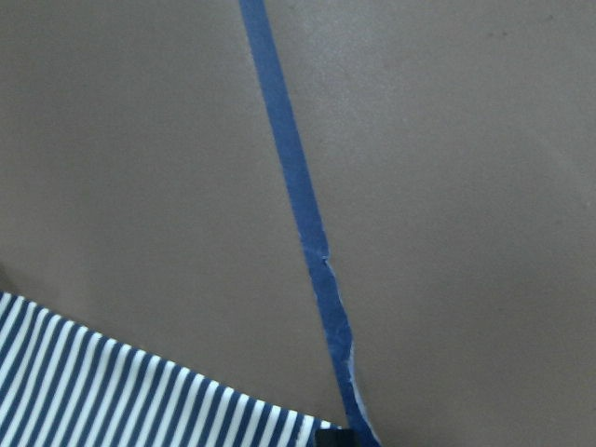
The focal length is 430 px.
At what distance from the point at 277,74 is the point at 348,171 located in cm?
5.1

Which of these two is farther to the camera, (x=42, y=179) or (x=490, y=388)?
(x=42, y=179)

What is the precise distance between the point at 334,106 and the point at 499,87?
65 mm

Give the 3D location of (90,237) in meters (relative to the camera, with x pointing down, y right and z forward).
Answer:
(0.006, -0.085, 0.176)

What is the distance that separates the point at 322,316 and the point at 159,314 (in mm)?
64

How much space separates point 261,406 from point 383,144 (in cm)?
11.1

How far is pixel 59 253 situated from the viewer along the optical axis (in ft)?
0.580

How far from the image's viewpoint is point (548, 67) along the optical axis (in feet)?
0.553

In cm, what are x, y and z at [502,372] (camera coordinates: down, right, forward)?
(5.5, 7.4, 15.7)

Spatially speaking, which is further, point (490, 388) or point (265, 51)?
point (265, 51)

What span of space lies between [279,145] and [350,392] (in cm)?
9.9

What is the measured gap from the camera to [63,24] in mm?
189

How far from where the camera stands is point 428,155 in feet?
0.552

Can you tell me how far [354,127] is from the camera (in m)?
0.172

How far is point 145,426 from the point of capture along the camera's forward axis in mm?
164

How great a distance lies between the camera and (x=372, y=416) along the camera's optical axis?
0.159 metres

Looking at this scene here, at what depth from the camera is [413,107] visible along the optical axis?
17.1 centimetres

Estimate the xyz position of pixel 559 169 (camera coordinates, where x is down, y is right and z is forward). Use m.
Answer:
(-0.020, 0.099, 0.164)

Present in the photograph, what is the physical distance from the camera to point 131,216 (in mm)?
176

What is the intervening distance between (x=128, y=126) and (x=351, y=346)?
12.8 cm
